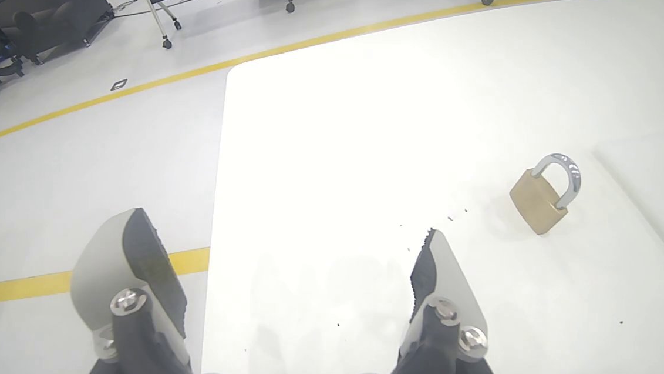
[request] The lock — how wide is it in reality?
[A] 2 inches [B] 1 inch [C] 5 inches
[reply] A
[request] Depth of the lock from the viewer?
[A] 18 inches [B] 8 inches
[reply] B
